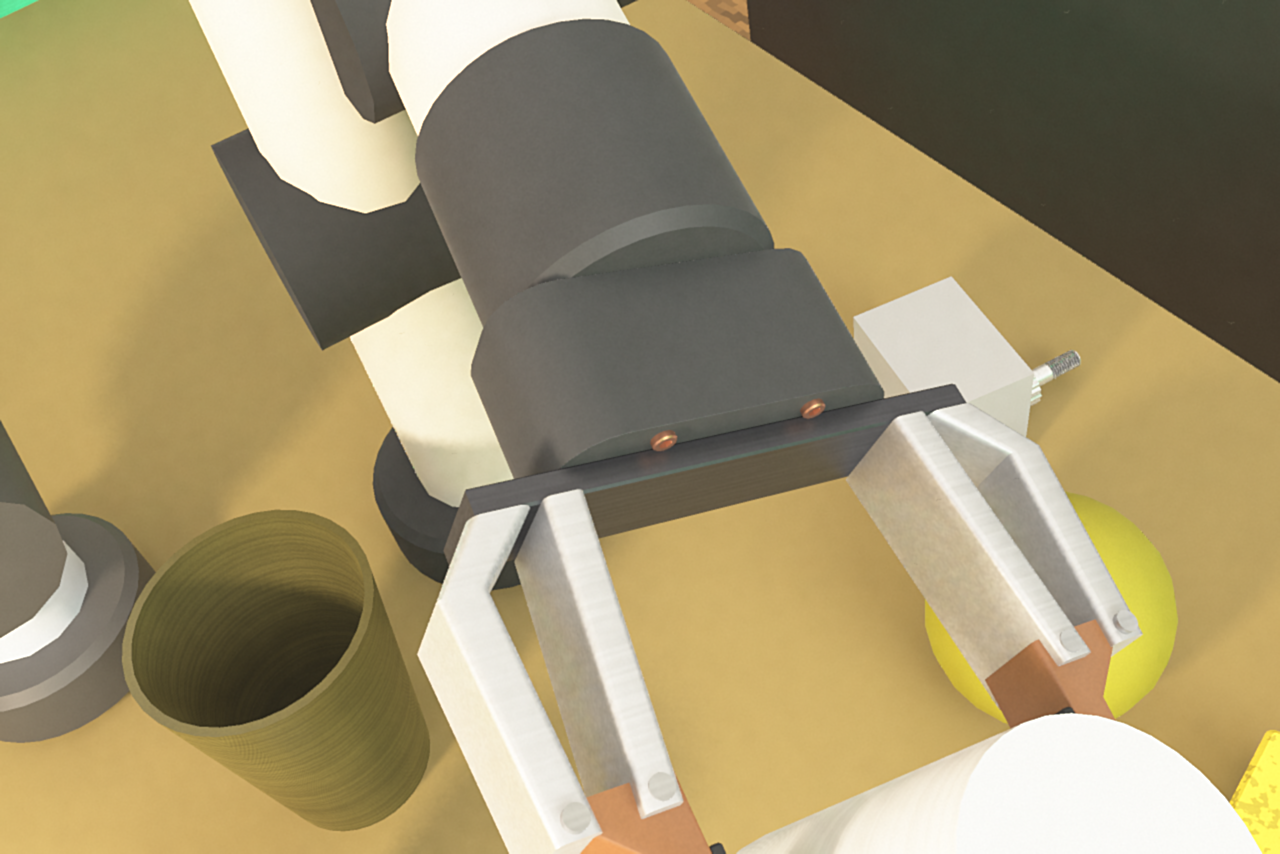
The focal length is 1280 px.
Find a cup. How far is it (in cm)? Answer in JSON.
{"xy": [266, 652], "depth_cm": 47.1}
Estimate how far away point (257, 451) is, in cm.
59.8
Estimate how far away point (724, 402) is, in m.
0.24
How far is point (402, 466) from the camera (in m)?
0.53
